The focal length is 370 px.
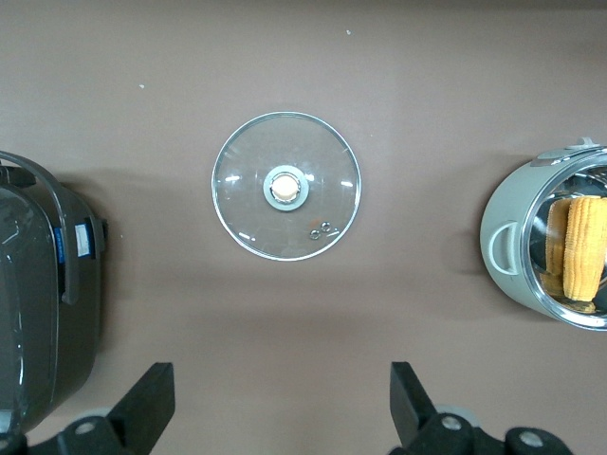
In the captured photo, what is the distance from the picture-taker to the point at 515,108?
58.6 cm

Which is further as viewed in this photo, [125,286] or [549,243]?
[125,286]

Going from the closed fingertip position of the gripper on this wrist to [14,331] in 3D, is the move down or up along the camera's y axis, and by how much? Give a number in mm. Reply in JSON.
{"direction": "down", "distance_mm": 56}

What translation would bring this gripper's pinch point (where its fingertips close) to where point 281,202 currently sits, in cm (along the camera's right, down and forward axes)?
(-2.9, -10.7, 40.4)

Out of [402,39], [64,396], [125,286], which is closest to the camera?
[64,396]

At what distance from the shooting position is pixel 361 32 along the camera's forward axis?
57.7 centimetres

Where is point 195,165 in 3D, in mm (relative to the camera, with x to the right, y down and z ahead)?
(-180, -108, 596)

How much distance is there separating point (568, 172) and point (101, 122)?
27.11 inches

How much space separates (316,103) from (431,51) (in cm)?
19.9

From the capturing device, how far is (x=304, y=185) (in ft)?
1.871

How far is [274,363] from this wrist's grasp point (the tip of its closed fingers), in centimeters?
49.1

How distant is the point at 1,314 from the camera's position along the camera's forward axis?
426mm

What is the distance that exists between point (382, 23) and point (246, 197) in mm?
351

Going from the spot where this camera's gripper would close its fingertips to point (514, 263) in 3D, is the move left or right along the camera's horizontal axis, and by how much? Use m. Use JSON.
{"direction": "right", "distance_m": 0.295}

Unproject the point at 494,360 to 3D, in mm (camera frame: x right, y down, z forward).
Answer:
(322, 221, 624)

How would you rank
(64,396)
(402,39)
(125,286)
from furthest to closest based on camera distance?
1. (125,286)
2. (402,39)
3. (64,396)

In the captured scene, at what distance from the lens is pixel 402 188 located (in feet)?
1.963

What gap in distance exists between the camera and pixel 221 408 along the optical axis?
634 mm

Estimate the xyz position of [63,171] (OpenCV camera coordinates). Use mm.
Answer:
(-399, -99, 597)

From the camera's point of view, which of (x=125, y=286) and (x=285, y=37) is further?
(x=125, y=286)

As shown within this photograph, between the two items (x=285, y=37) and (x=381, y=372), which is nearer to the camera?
(x=285, y=37)

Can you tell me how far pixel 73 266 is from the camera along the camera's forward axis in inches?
18.90

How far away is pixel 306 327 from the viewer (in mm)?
620

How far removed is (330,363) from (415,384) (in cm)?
52.5

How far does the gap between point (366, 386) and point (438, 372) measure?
12.6 cm

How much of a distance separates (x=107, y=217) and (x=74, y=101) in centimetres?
19.2

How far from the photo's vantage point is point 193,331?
0.621m
